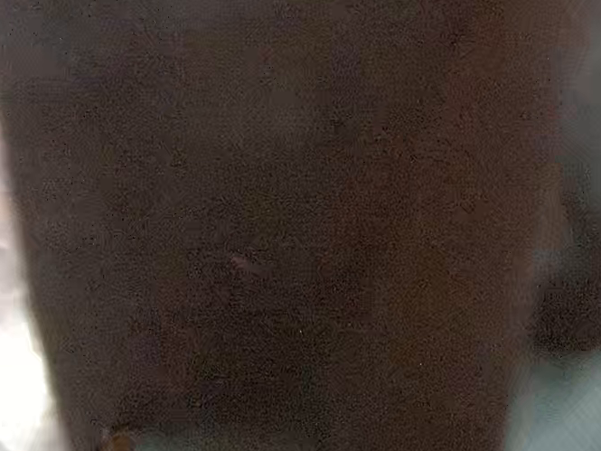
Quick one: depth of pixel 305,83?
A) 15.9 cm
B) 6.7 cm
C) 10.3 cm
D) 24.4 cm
C) 10.3 cm
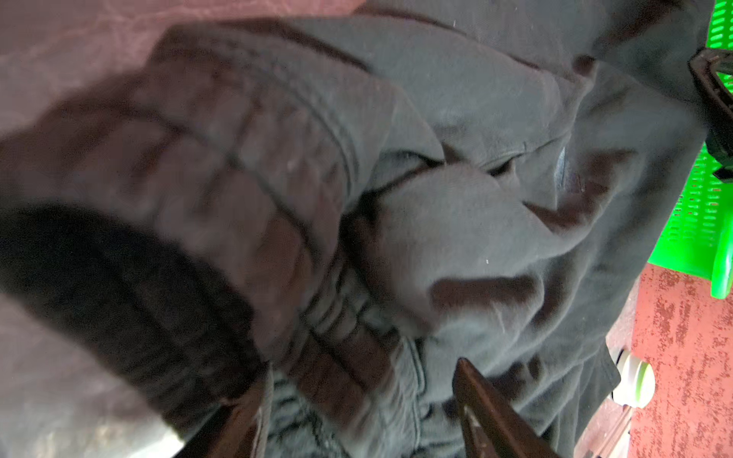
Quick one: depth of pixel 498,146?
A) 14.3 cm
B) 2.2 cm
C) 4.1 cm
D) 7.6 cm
A) 14.3 cm
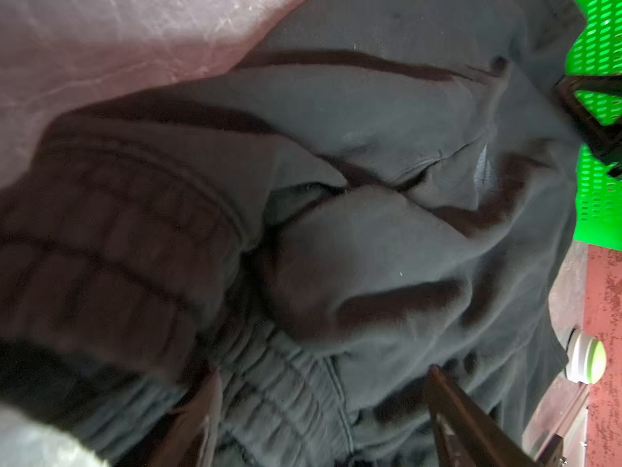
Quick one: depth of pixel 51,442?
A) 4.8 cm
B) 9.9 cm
B) 9.9 cm
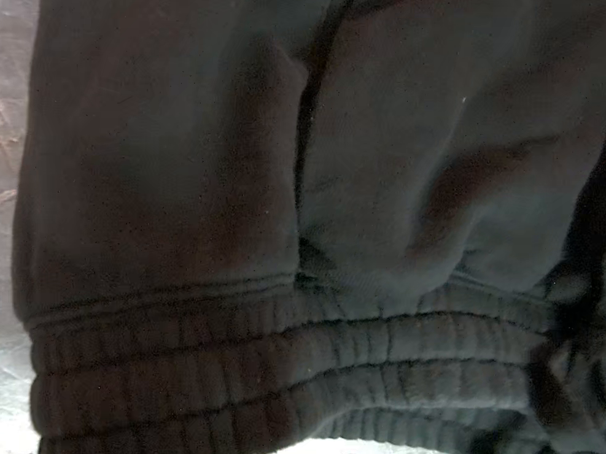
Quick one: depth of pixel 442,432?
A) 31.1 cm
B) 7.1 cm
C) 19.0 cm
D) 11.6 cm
C) 19.0 cm
